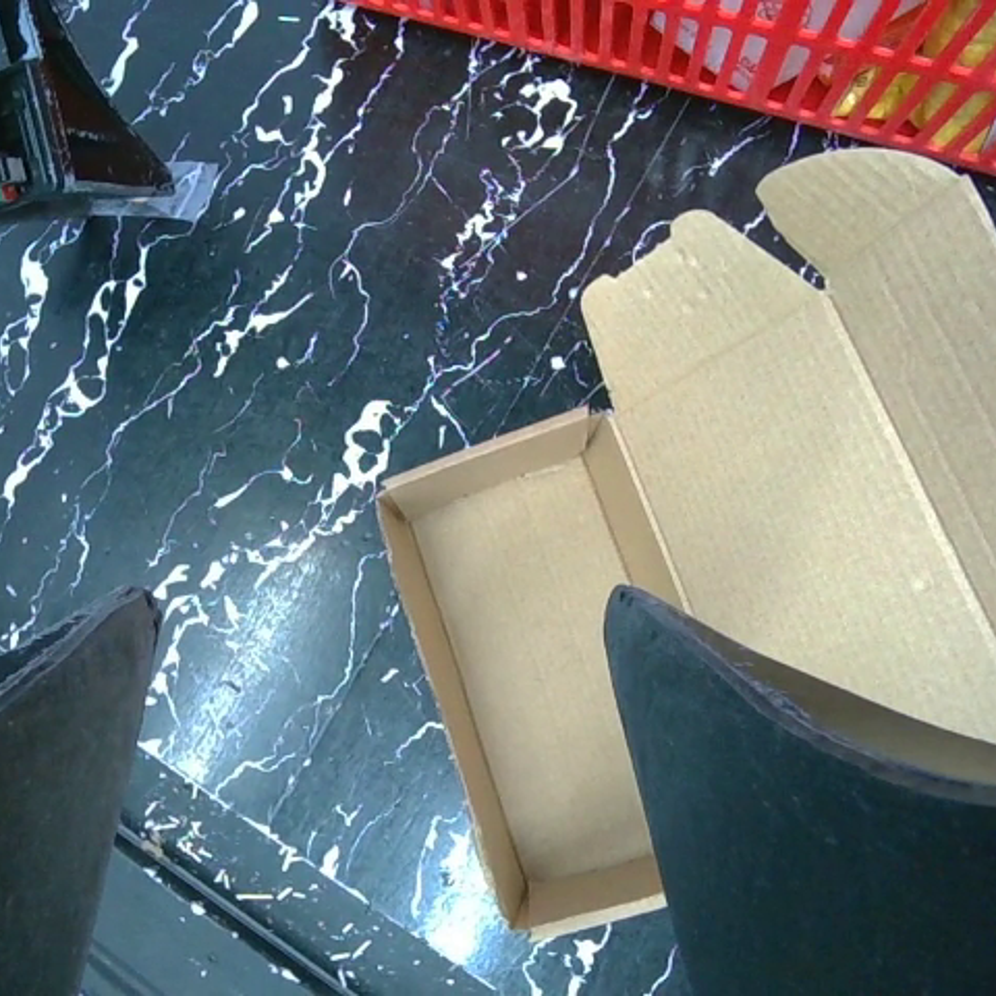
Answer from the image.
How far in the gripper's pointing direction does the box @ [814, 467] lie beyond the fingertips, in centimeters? 9.9 cm
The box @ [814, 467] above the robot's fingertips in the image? yes
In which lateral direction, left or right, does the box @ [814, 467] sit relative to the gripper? right
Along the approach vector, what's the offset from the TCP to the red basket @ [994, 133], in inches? 10.0 in
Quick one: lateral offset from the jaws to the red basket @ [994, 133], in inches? right: 10.1 in
